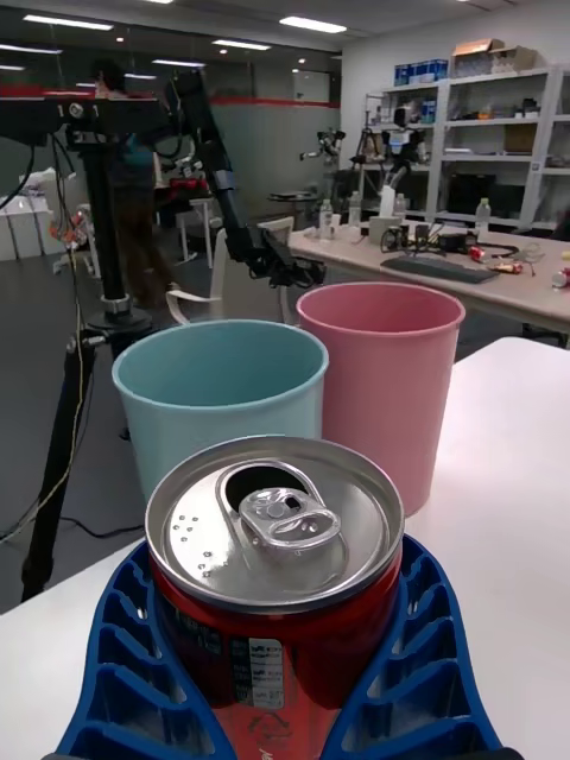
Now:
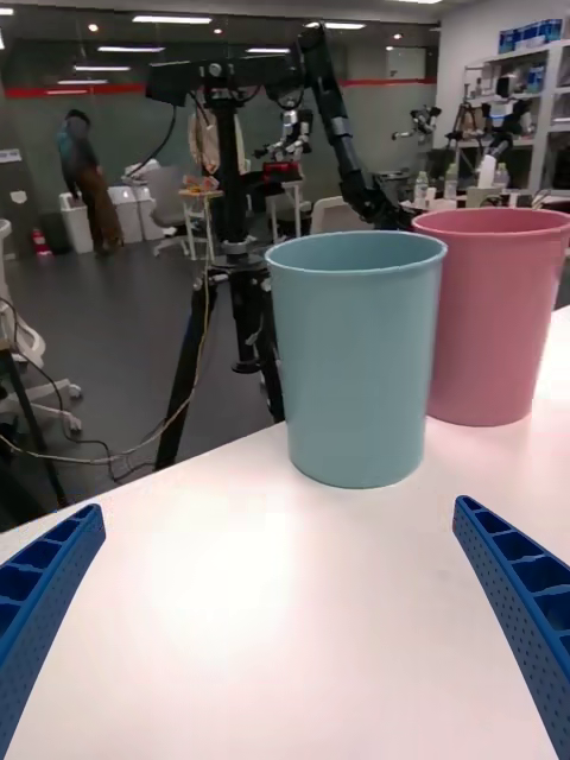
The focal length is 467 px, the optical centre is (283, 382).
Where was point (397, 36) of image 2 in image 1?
[301, 60]
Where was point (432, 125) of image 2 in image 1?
[337, 147]
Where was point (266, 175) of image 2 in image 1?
[174, 191]
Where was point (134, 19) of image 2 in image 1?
[26, 18]
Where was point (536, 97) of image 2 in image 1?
[429, 128]
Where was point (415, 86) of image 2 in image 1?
[320, 109]
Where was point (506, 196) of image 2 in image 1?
[405, 227]
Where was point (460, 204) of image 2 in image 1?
[363, 232]
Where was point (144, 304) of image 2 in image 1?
[41, 326]
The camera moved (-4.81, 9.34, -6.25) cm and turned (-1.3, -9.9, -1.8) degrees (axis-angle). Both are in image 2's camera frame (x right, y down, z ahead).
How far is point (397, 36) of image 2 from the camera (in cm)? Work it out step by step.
Match in image 1: (301, 60)
Lens distortion: small
Without the rotation = (301, 60) rotated by (1.3, 9.9, 1.8) degrees = (395, 38)
Shift in x = 395 - 397 = -2 px, too small to triangulate
Depth ~ 671.1 cm
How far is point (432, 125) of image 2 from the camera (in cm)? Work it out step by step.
Match in image 1: (337, 147)
Lens distortion: small
Without the rotation = (337, 147) rotated by (1.3, 9.9, 1.8) degrees = (431, 128)
Shift in y = 128 - 125 = 3 px, too small to triangulate
Depth ~ 690.2 cm
